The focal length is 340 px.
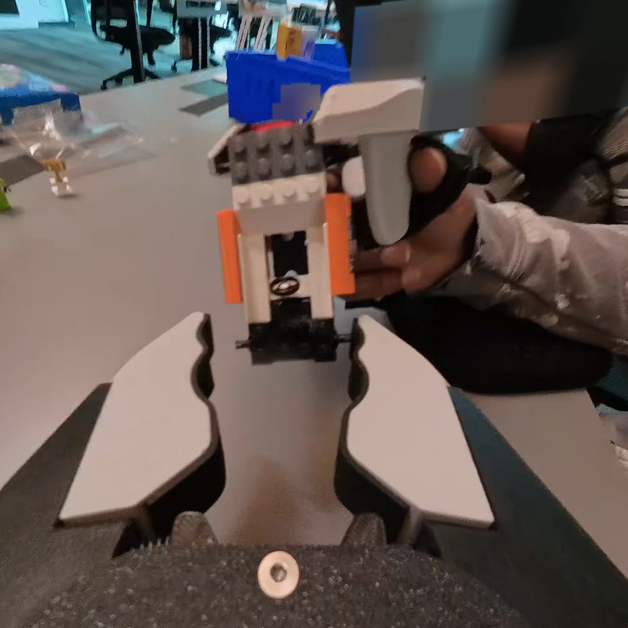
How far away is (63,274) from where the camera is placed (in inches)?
10.04

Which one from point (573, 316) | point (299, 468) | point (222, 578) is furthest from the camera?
point (573, 316)

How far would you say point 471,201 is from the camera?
0.238 m

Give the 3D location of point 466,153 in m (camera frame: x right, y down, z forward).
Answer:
(0.354, -0.375, 0.882)

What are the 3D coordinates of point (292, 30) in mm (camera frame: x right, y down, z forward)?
(-59, -664, 862)

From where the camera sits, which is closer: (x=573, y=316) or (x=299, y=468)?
(x=299, y=468)

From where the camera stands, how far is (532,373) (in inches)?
10.46

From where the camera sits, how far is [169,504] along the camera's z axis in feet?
0.194

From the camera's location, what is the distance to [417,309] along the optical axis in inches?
11.59

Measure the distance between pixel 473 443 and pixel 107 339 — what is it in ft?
0.751

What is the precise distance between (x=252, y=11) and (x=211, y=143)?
0.516m

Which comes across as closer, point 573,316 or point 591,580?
point 591,580

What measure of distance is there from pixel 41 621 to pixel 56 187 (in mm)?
418

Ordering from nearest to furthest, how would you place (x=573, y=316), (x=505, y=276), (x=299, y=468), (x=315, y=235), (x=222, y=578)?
1. (x=222, y=578)
2. (x=315, y=235)
3. (x=299, y=468)
4. (x=505, y=276)
5. (x=573, y=316)

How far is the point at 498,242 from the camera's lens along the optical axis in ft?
0.823

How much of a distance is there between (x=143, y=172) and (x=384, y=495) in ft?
1.557

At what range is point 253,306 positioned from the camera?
0.123 m

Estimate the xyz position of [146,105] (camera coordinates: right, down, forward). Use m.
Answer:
(-0.324, -0.391, 0.651)

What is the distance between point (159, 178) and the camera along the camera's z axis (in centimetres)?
42.0

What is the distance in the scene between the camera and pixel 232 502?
16.3 centimetres

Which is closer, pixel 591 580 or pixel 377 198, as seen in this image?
pixel 591 580

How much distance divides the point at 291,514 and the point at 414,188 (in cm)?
16.8

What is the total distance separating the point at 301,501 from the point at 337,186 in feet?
0.574
